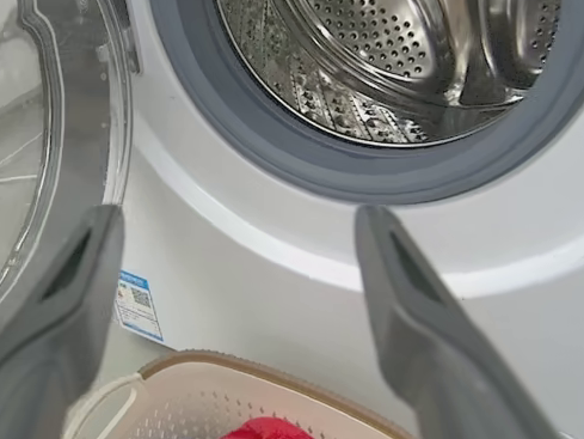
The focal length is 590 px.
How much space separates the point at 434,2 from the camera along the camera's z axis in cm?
75.9

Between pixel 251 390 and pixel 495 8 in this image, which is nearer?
pixel 251 390

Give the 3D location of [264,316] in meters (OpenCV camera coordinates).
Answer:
(-0.032, 0.100, 0.619)

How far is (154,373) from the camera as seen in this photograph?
0.575 m

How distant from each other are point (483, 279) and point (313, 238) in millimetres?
148

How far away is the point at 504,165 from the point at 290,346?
30.2 centimetres

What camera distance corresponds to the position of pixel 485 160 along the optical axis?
1.434ft

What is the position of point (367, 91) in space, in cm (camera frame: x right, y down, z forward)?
(10.1, -17.9, 83.1)

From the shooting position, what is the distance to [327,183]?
1.671 ft

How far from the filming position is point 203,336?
0.694 m

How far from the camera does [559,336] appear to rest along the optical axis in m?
0.471

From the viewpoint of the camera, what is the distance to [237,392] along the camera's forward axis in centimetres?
59.8

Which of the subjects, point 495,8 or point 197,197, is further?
point 495,8

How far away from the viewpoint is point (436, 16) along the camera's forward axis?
30.26 inches

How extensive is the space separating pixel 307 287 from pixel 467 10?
43.0 cm

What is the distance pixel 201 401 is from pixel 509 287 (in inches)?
12.86

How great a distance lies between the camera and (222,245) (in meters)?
0.587

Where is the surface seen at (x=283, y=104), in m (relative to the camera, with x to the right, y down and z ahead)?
(-0.011, -0.112, 0.569)

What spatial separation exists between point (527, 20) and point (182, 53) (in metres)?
0.456

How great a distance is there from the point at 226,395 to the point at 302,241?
0.599ft
